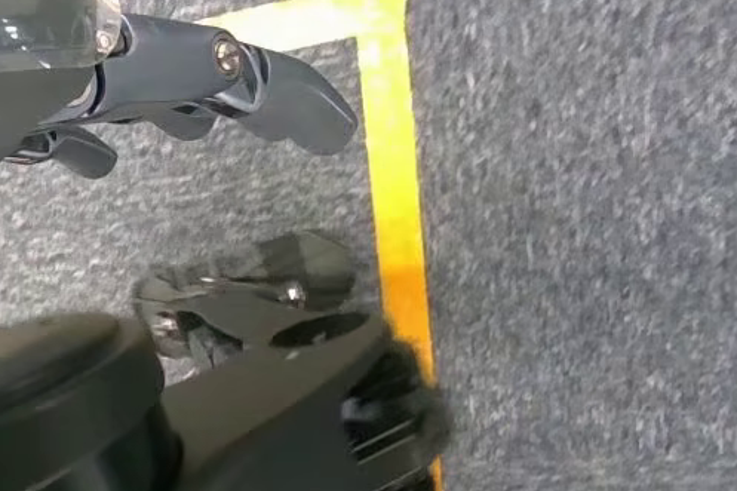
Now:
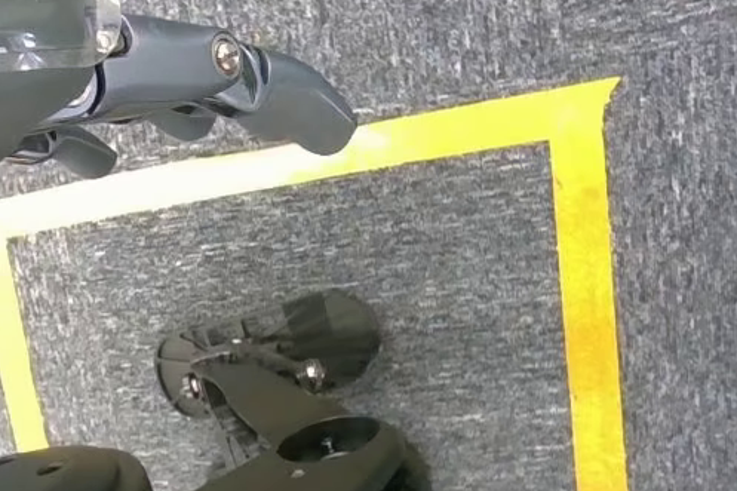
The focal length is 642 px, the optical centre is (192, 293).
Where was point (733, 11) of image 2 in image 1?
out of view
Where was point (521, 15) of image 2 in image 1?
out of view
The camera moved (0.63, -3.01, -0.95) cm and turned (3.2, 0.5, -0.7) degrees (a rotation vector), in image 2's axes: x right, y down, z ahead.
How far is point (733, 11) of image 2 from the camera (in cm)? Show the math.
Match in image 1: out of view, so can't triangulate
Estimated depth ≈ 40.9 cm
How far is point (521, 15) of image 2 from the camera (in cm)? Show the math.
Match in image 1: out of view, so can't triangulate
Estimated depth ≈ 43.6 cm
